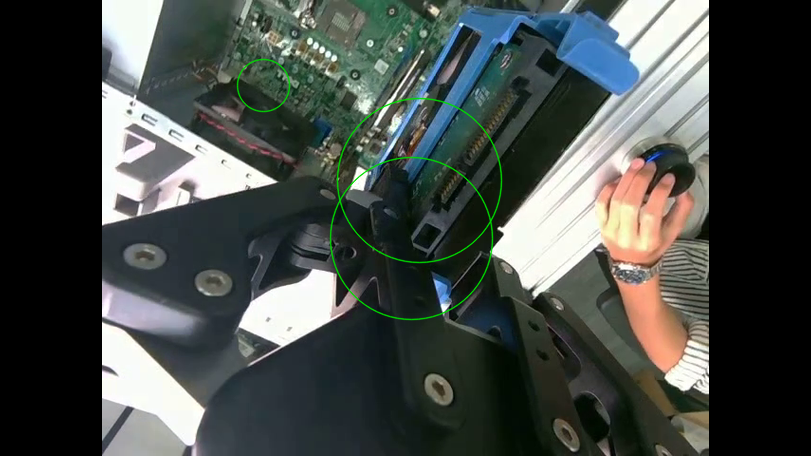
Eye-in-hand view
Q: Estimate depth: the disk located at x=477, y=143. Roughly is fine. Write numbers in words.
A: one hundred fifteen millimetres
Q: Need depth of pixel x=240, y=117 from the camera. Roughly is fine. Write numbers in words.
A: three hundred thirty-one millimetres
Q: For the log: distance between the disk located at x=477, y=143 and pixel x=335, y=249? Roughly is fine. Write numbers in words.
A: fifty-three millimetres
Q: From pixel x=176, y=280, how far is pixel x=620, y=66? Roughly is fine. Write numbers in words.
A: one hundred eleven millimetres
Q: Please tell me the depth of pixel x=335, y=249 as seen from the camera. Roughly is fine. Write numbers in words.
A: one hundred eight millimetres
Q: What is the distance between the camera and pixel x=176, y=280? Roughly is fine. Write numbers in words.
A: sixty-four millimetres
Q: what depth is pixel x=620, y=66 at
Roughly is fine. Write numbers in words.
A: ninety-five millimetres
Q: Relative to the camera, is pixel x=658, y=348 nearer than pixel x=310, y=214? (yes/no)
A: no
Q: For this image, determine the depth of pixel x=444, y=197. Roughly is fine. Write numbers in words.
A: one hundred twenty-three millimetres
